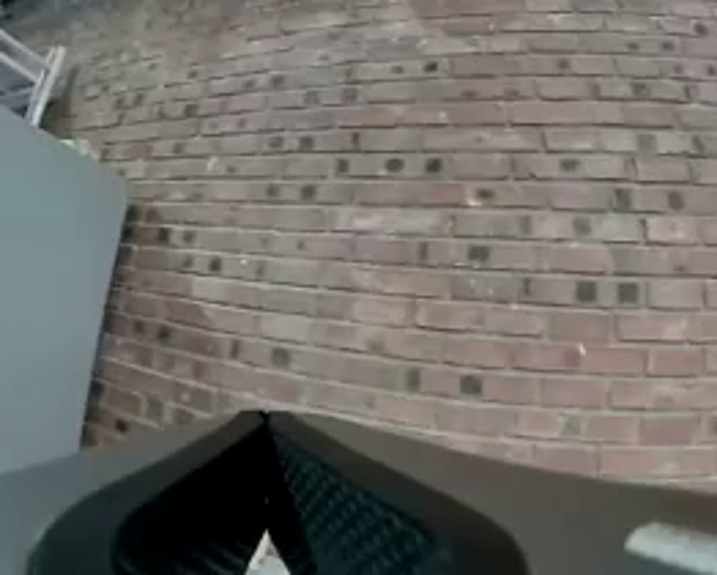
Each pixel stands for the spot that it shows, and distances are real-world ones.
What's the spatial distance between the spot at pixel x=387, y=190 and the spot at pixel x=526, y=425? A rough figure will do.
0.50m.

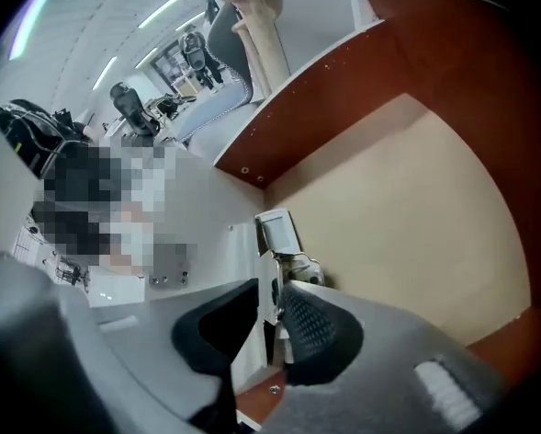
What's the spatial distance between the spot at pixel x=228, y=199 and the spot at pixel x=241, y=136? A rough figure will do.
0.09m.

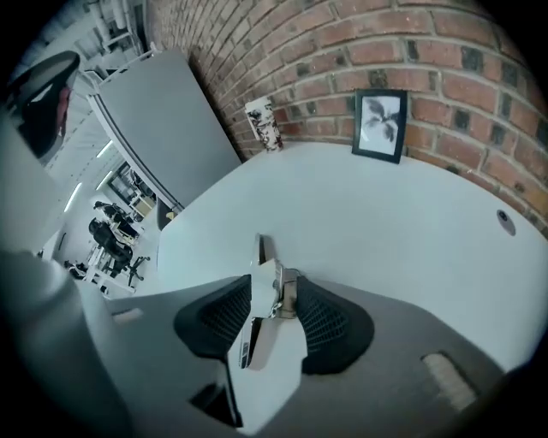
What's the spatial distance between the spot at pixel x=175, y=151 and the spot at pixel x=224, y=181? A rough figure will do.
0.44m.

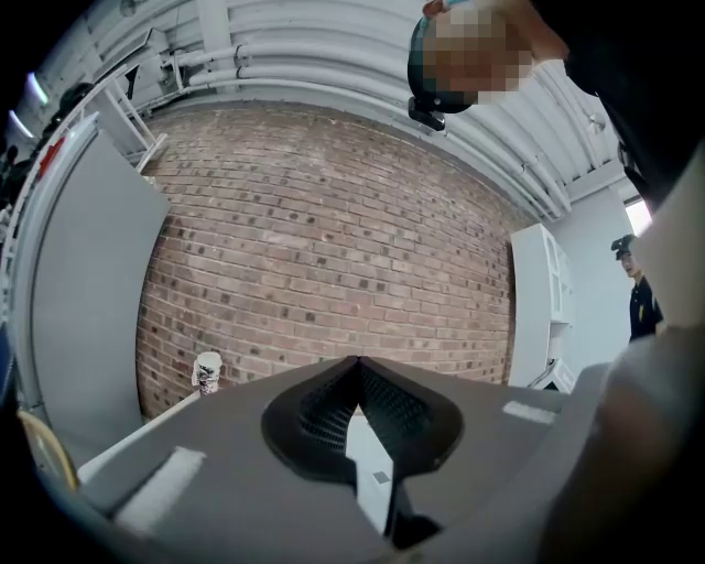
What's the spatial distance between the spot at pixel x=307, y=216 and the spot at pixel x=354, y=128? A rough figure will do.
0.75m.

